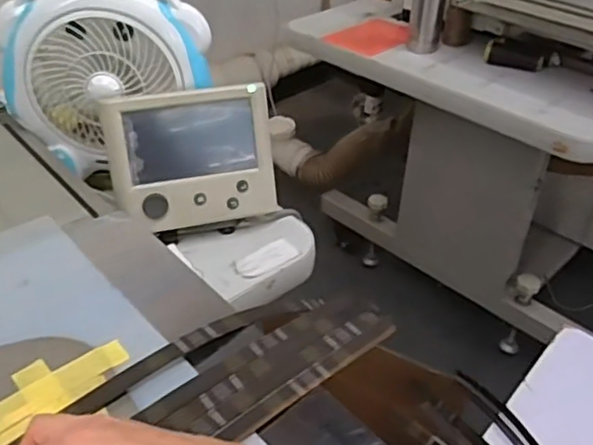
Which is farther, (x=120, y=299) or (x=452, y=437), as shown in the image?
(x=452, y=437)

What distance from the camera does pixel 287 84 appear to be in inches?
107.76

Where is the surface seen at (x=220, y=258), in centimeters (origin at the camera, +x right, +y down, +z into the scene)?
(-9.5, 4.5, 78.2)

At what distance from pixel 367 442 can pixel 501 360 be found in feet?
4.45

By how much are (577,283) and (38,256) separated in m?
1.65

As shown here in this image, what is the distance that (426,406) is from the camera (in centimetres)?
83.0

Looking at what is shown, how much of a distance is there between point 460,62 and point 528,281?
583mm

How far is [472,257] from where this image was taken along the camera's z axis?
63.60 inches

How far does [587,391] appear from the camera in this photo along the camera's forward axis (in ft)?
2.89

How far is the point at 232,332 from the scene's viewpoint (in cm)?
52.1

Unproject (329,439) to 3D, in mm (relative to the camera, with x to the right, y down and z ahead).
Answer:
(24, 156, 447)

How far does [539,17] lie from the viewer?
1249 millimetres

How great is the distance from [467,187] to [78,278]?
1.15 metres

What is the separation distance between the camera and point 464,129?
1434 mm

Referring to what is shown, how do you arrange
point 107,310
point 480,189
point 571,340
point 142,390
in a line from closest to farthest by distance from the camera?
point 142,390, point 107,310, point 571,340, point 480,189

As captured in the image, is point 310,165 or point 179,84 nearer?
point 179,84

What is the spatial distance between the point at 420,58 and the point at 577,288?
36.62 inches

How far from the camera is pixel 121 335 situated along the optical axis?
513 mm

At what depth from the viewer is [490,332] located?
167.7 cm

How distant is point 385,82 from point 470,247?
0.51 meters

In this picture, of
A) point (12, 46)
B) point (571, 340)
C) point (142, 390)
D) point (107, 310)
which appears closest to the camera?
point (142, 390)

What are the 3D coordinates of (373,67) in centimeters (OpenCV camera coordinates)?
(16.7, -33.7, 135.5)

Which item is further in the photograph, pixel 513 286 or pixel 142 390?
pixel 513 286
